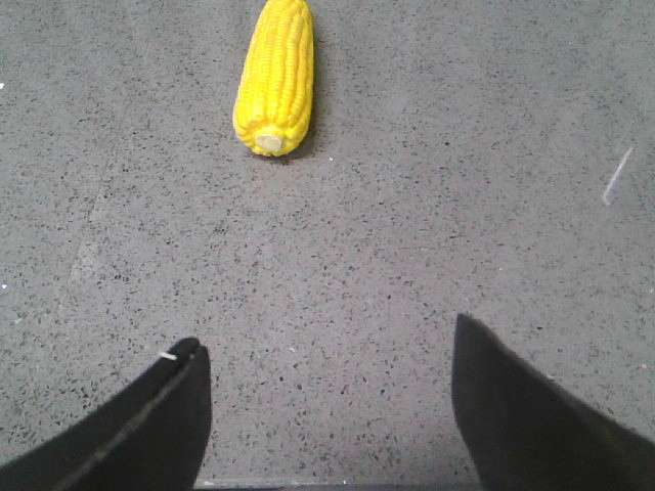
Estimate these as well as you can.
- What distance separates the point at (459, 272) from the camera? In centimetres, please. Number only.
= 29.5
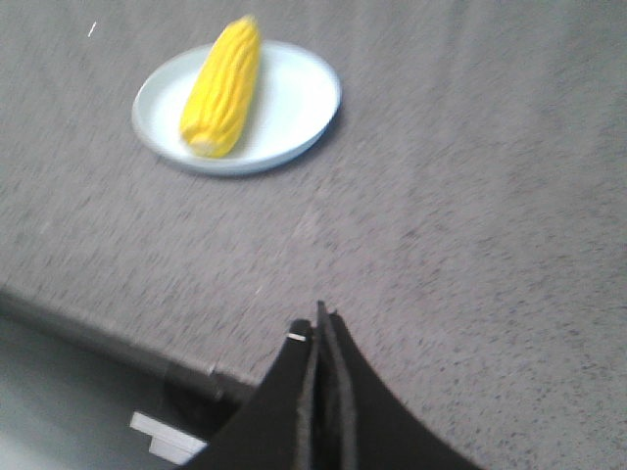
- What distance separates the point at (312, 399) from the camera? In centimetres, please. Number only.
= 8.0
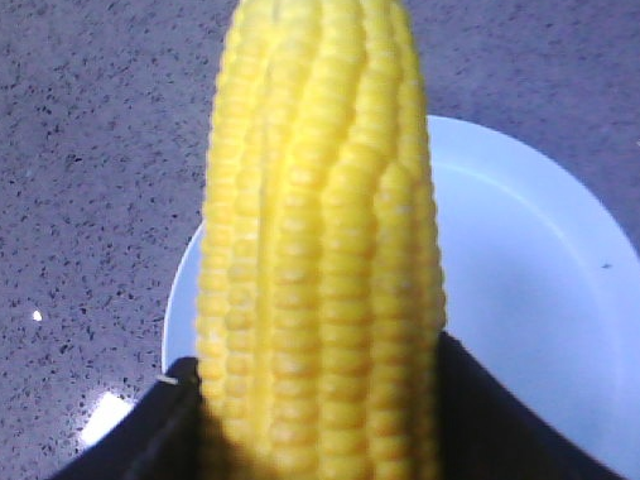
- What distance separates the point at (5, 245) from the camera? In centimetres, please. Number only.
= 29.3
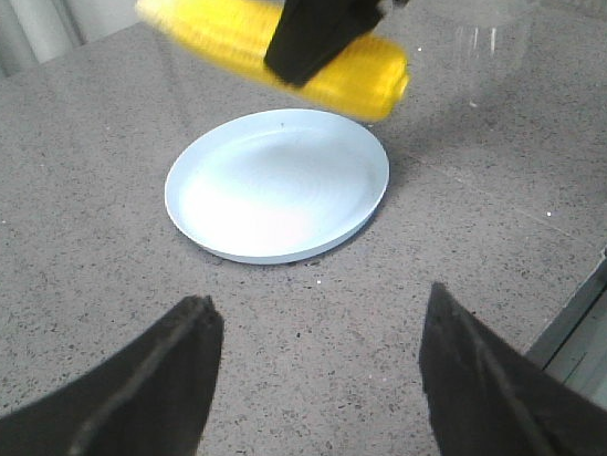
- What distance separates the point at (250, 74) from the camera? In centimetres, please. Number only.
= 33.9
